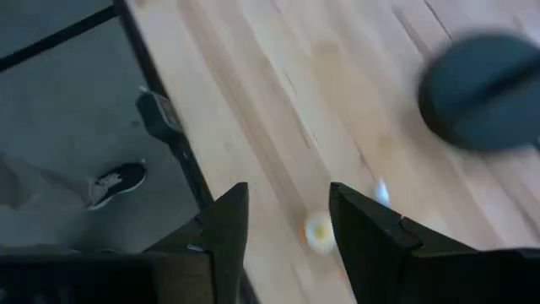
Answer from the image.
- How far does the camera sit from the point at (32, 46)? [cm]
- ~139.4 cm
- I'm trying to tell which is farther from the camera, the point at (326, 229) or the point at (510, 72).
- the point at (510, 72)
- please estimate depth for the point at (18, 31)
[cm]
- ~141.4 cm
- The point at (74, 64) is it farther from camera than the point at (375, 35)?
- yes
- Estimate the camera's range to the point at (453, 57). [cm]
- ~31.9 cm
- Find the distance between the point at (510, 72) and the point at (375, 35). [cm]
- ~15.3 cm
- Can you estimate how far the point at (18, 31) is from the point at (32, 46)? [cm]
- ~11.9 cm
